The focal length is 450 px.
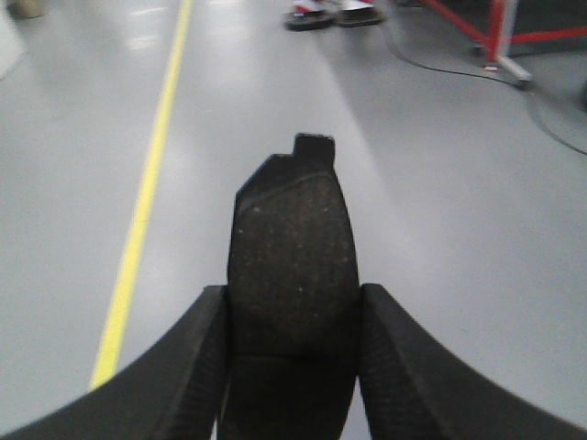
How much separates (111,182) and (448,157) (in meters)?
1.493

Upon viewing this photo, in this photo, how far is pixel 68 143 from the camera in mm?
2344

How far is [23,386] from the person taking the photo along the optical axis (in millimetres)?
1244

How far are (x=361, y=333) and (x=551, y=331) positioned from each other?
1387 mm

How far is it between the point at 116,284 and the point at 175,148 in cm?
88.7

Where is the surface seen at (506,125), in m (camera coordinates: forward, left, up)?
(2.179, -1.019, 0.384)

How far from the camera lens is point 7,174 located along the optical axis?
214.8 cm

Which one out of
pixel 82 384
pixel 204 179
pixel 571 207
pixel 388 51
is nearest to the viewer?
pixel 82 384

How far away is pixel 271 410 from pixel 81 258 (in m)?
1.702

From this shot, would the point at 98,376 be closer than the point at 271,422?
No

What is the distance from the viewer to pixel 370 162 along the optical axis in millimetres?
2019

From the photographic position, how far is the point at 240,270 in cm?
11.8

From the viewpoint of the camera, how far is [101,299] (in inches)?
57.91

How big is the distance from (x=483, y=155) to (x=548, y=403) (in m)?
1.151

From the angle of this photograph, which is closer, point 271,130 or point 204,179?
point 204,179

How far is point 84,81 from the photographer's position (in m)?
3.027

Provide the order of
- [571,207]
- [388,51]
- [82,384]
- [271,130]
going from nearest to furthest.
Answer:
[82,384]
[571,207]
[271,130]
[388,51]

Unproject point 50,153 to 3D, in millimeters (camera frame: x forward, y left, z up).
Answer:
(2271, 1205, 258)

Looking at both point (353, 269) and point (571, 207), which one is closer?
point (353, 269)

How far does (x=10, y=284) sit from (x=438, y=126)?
6.323 ft

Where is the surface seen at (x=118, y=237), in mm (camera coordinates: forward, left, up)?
(1711, 656, -123)

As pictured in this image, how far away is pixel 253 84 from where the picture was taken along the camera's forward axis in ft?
9.135

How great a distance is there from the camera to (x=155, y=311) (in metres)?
1.416
